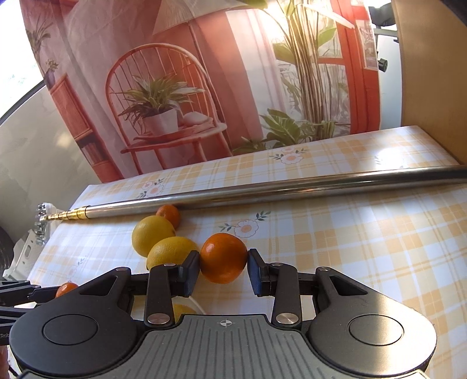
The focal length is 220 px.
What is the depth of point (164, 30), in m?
0.469
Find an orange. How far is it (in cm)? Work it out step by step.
Pixel: (224, 254)
Endpoints: (211, 281), (234, 235)
Span in the image = sqrt((234 - 211)^2 + (281 - 235)^2) = 51 px
Actual span ≈ 3.3 cm
Distance from the camera = focal length * actual span / span in the image = 220 * 3.3 / 51 = 14.2 cm
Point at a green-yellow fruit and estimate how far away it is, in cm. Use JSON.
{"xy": [151, 229], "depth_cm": 25.8}
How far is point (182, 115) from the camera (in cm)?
67.7
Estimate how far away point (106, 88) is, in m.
0.634
